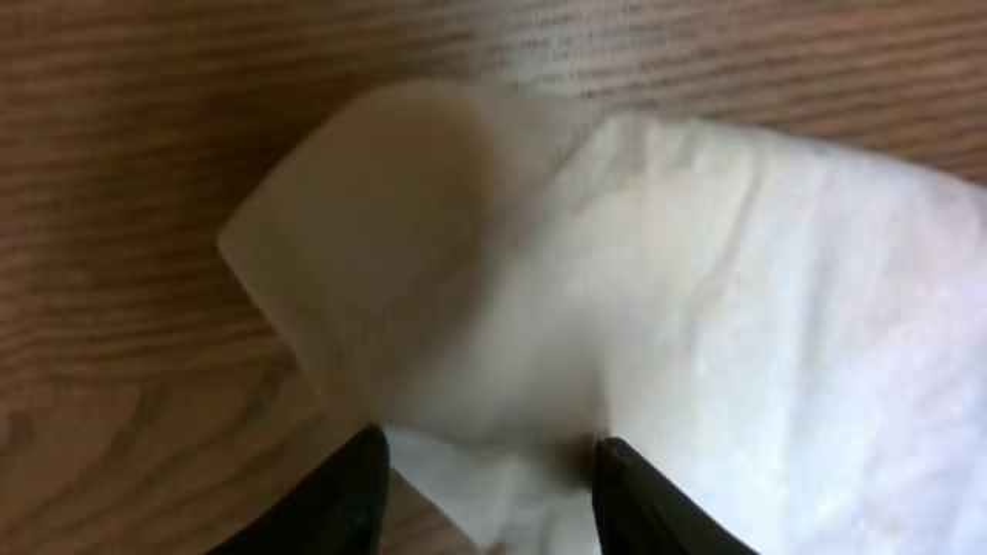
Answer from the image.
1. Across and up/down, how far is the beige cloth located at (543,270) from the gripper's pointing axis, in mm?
11 millimeters to the right; 26 millimeters up
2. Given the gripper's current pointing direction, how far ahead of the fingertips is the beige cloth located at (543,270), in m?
0.027 meters
